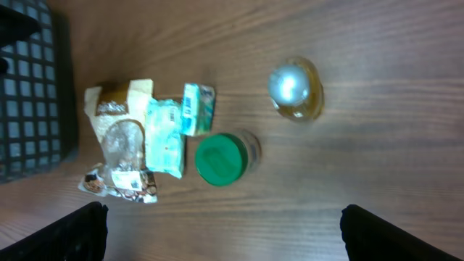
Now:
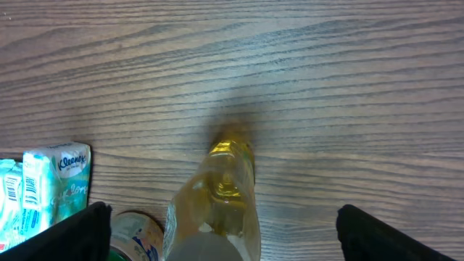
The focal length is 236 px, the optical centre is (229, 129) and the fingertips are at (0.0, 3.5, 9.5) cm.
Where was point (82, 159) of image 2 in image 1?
[211, 94]
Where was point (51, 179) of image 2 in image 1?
[197, 99]
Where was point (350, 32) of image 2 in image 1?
out of view
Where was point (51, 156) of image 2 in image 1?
[199, 85]
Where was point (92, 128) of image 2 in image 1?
[216, 77]
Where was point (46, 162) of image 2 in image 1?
[196, 87]
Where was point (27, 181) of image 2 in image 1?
[186, 100]
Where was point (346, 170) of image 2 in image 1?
[398, 93]
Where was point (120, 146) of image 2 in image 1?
[232, 88]
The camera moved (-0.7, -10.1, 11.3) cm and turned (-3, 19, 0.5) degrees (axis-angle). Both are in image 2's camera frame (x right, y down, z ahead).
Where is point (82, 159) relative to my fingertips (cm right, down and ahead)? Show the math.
In image 1: (211, 94)
Lens distortion: small
Corrected for the turn = (211, 94) rotated by (3, -19, -0.5) degrees = (126, 78)
Disparity in y = 78 − 159 = -81 px
Pixels from centre = 78 − 129 = -51 px
Depth = (focal length × move down − pixels from centre × move ahead) / disparity = (236 × (-10.1) − (-51) × 11.3) / (-81) = (-2383.6 − (-576.3)) / (-81) = -1807.3 / (-81) = 22.3 cm
Right of the camera ≈ -14.2 cm
Down from the camera ≈ 2.9 cm
Offset = (right, down, depth) − fingertips = (-14.2, 2.9, 22.3) − (0.0, 3.5, 9.5) = (-14.2, -0.6, 12.8) cm
Is that point where the fingertips would close? no
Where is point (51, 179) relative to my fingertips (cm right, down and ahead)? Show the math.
In image 1: (197, 99)
Lens distortion: small
Corrected for the turn = (197, 99) rotated by (3, -19, -0.5) degrees = (109, 83)
Disparity in y = 83 − 179 = -96 px
Pixels from centre = 83 − 129 = -46 px
Depth = (focal length × move down − pixels from centre × move ahead) / disparity = (236 × (-10.1) − (-46) × 11.3) / (-96) = (-2383.6 − (-519.8)) / (-96) = -1863.8 / (-96) = 19.4 cm
Right of the camera ≈ -14.9 cm
Down from the camera ≈ 4.2 cm
Offset = (right, down, depth) − fingertips = (-14.9, 4.2, 19.4) − (0.0, 3.5, 9.5) = (-14.9, 0.7, 9.9) cm
Is that point where the fingertips would close? no
